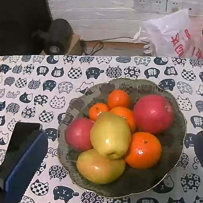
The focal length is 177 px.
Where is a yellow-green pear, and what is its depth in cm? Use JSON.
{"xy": [110, 135], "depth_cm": 24.8}
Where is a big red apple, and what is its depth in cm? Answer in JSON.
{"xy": [153, 114], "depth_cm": 29.5}
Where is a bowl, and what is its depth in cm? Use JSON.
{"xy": [174, 142], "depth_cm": 31.5}
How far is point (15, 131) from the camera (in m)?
0.365
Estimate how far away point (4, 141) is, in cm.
35.0
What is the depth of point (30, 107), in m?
0.421
